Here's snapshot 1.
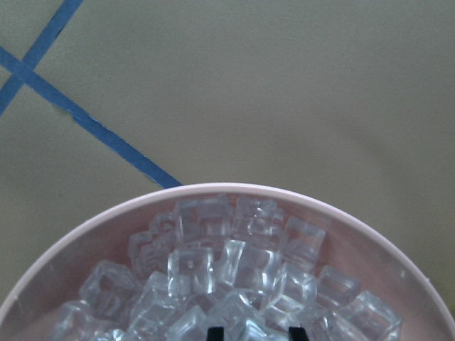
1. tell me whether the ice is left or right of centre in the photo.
left
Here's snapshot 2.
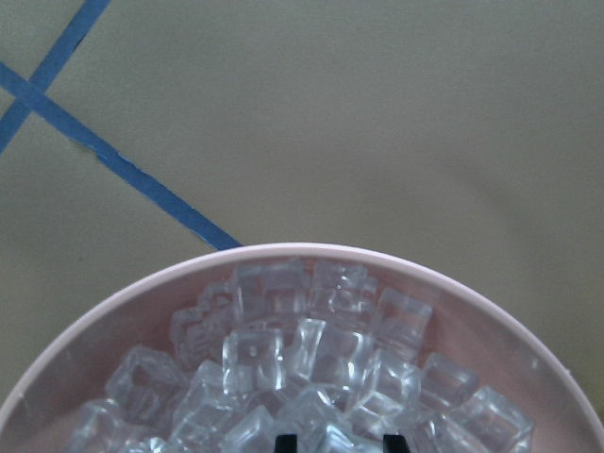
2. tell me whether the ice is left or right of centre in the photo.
left
